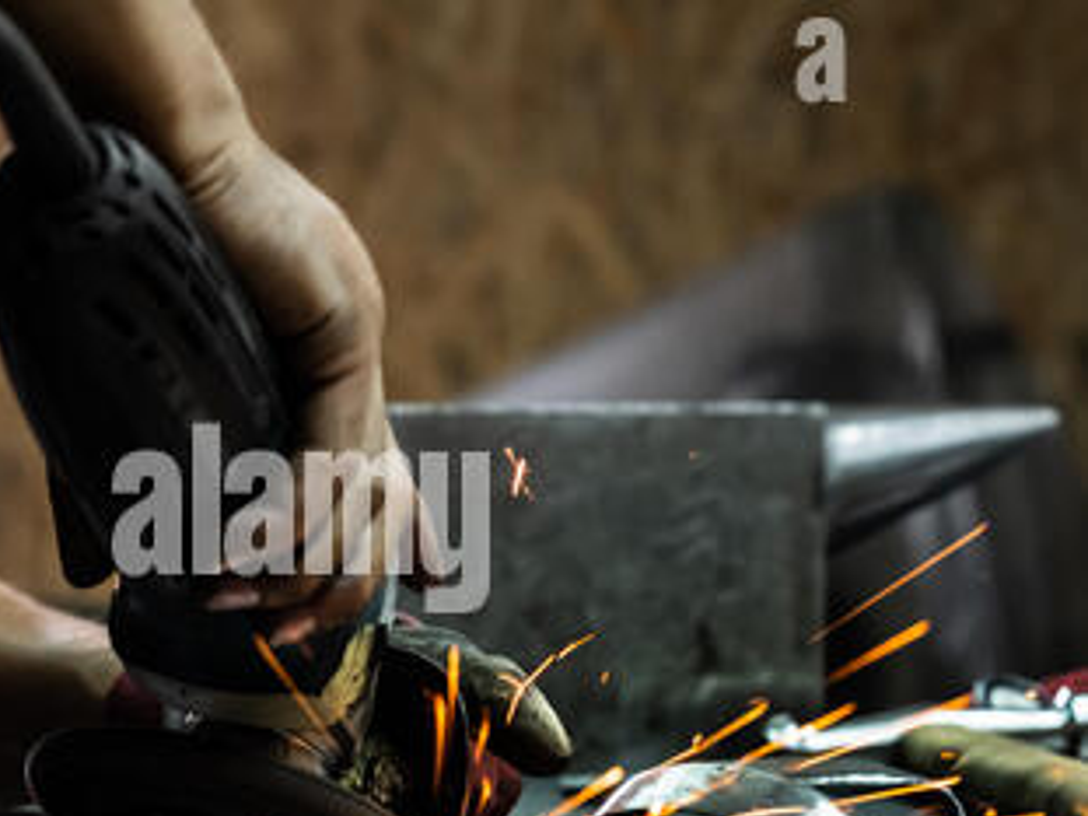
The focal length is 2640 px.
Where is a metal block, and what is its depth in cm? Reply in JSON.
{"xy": [648, 558], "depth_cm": 118.1}
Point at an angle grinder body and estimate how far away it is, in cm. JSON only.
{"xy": [225, 702], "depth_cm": 78.7}
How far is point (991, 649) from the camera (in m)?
1.602
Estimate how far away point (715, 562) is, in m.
1.187
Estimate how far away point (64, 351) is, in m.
0.706
